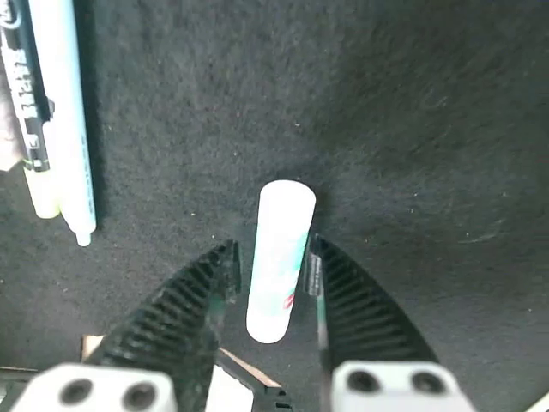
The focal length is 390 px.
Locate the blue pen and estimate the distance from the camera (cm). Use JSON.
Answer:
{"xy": [63, 120], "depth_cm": 13.1}

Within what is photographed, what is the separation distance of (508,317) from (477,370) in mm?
48

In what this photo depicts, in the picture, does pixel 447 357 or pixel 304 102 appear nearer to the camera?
pixel 304 102

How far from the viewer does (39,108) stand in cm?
13.3

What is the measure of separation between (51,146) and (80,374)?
0.306ft

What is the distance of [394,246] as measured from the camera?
162 mm

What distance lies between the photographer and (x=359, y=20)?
0.359 feet

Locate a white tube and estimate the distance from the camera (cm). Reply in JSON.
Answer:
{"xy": [280, 258], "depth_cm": 14.5}

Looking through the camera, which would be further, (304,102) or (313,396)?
(313,396)

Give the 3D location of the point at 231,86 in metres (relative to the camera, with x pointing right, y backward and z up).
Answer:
(-0.012, -0.127, 0.038)

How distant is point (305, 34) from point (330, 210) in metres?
0.067

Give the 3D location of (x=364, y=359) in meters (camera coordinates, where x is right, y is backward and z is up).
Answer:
(0.020, -0.083, -0.033)

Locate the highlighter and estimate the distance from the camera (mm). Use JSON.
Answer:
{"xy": [22, 112], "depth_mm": 132}

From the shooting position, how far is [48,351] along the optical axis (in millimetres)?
261

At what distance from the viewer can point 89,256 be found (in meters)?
0.191

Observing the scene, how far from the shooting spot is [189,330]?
0.308 feet

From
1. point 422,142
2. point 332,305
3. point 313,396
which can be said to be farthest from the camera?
point 313,396

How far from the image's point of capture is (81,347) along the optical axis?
0.251 m

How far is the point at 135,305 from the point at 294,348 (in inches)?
3.63

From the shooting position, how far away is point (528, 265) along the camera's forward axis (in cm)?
15.8
